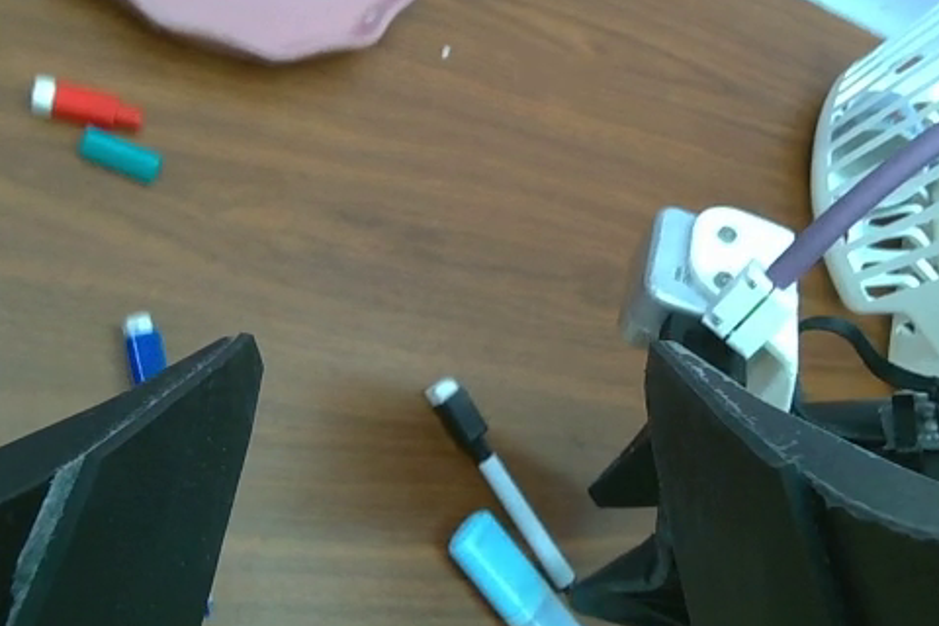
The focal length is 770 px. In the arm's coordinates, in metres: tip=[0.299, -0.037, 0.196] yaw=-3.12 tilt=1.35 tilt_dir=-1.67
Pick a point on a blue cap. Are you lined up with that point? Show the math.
Blue cap: pixel (486, 552)
Where the gripper would land if lowered vertically: (232, 491)
Error right in the image ≈ 0.103 m
Error up in the image ≈ -0.019 m
Image right, in the arm's axes = (cos(yaw), sin(yaw)) = (cos(-3.12), sin(-3.12)) = (-1.000, -0.022)
Image up, in the arm's axes = (-sin(yaw), cos(yaw)) = (0.022, -1.000)
Move = error right × image right + error up × image up = 0.103 × (-1.000, -0.022) + (-0.019) × (0.022, -1.000) = (-0.103, 0.017) m
New position = tip + move = (0.299, -0.037) + (-0.103, 0.017) = (0.196, -0.020) m
Distance to move = √((-0.103)² + 0.017²) = 0.104 m
Lined up (within 0.02 m)? 0.104 ≥ 0.02, so no
